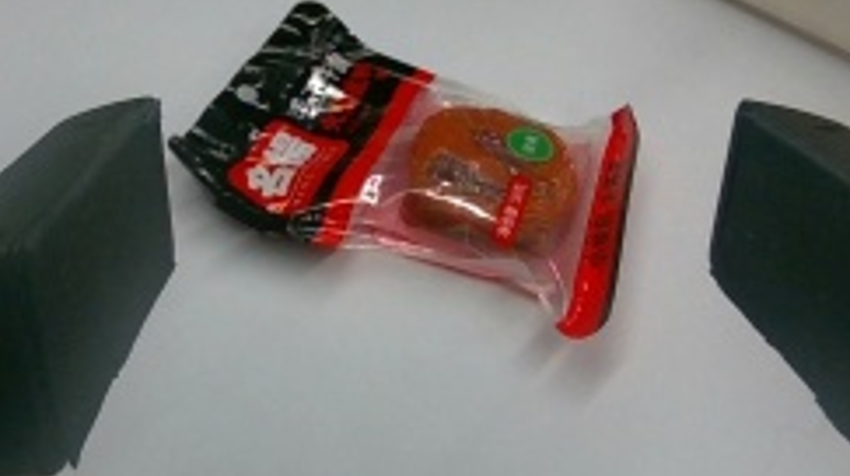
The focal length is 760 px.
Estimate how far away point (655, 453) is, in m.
0.21
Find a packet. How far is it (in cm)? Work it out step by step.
Position in the image: (351, 148)
Opposite edges: (222, 92), (619, 228)
Apparent size = √((619 - 222)² + (228 - 92)²) = 420 px
Real size ≈ 14.9 cm
Distance = focal length · real size / apparent size = 760 · 14.9 / 420 = 27.0 cm
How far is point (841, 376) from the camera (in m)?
0.08
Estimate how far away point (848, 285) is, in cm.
8.3
